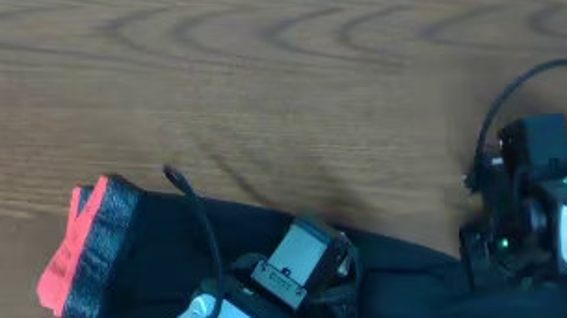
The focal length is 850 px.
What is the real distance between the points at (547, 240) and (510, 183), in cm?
10.1
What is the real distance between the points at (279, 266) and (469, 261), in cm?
23.2
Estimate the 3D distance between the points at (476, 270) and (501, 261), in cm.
2.6
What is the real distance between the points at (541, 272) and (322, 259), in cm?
27.6
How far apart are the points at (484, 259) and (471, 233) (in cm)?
2.9
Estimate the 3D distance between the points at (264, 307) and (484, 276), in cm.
27.8
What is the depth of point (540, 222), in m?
0.69
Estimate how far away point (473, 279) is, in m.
0.84
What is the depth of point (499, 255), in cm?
83.3
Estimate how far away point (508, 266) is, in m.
0.83
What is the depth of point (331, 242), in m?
0.70
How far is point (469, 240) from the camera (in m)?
0.85
